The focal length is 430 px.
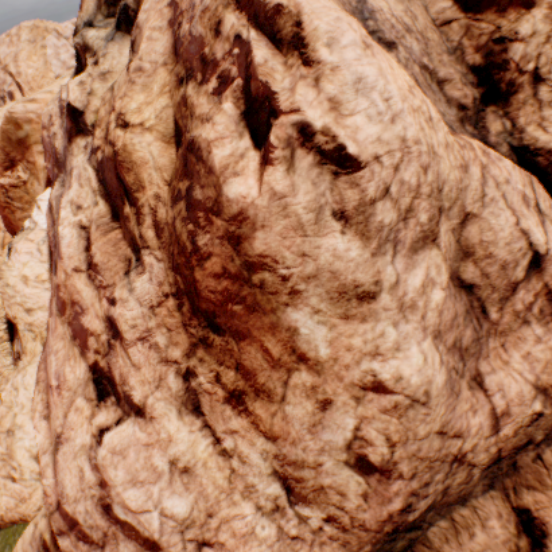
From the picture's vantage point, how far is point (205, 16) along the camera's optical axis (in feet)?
11.4

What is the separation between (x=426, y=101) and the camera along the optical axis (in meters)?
3.09

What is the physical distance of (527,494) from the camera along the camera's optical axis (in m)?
3.71

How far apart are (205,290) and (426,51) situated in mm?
2971

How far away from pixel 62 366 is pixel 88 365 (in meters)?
0.53

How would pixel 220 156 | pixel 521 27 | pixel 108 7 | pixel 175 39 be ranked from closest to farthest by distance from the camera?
pixel 220 156
pixel 521 27
pixel 175 39
pixel 108 7

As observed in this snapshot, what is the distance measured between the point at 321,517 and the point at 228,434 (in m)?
1.02

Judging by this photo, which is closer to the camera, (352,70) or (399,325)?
(352,70)

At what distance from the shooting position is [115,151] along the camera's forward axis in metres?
4.32

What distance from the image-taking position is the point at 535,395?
145 inches

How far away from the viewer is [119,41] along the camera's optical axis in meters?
6.53

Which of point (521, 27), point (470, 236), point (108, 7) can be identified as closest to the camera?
point (470, 236)

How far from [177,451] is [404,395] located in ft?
6.70

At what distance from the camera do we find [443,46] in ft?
13.3

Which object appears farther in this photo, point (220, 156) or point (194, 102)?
point (194, 102)

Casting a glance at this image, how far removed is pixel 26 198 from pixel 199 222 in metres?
8.19

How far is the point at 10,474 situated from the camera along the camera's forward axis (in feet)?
21.2

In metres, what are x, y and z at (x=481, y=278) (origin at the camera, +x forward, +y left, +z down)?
(3.52, -1.59, 0.00)

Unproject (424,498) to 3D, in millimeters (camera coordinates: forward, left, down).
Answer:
(3627, -1139, 1713)

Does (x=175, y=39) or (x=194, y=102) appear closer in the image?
(x=194, y=102)

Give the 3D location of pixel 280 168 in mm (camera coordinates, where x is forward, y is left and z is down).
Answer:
(2871, -24, -733)

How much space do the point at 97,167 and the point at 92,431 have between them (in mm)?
2937

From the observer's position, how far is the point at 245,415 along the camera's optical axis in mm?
3718
